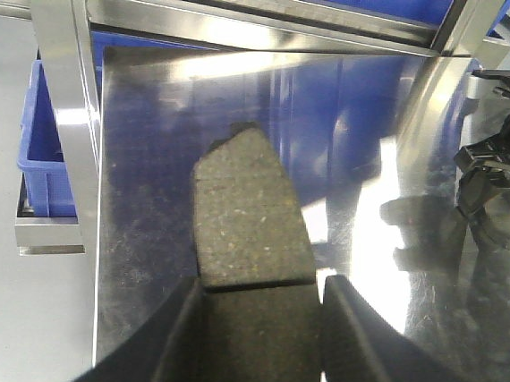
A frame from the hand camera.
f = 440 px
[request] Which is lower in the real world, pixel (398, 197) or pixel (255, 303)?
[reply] pixel (398, 197)
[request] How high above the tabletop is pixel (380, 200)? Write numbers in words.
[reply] zero centimetres
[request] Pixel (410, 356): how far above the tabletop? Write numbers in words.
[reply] twenty-six centimetres
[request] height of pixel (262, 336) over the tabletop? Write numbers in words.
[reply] twenty-two centimetres
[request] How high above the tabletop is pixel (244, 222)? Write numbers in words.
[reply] twenty-three centimetres
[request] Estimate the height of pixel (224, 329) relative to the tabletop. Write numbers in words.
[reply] twenty-two centimetres
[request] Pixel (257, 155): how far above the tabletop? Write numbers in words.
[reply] twenty-four centimetres
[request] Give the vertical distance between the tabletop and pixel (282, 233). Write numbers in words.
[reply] twenty-four centimetres
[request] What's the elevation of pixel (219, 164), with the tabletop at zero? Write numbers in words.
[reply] twenty-four centimetres
